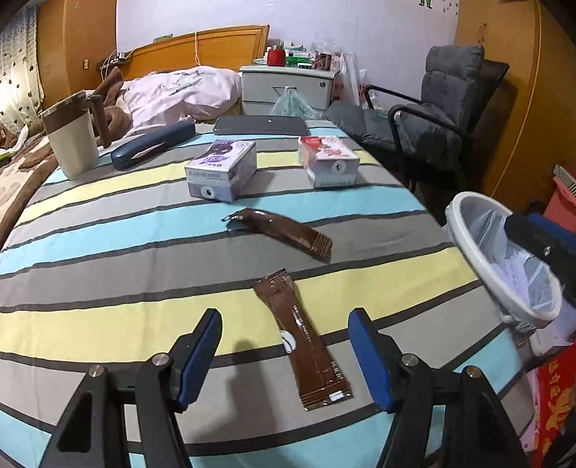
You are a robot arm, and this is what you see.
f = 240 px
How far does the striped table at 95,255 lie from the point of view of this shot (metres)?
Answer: Roughly 0.162 metres from the viewpoint.
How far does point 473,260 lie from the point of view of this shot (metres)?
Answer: Roughly 0.195 metres from the viewpoint.
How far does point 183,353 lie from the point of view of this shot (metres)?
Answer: Roughly 0.074 metres from the viewpoint.
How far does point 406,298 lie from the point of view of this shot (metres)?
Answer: Roughly 0.157 metres from the viewpoint.
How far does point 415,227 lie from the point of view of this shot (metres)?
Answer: Roughly 0.218 metres from the viewpoint.
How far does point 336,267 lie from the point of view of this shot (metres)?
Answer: Roughly 0.175 metres from the viewpoint.
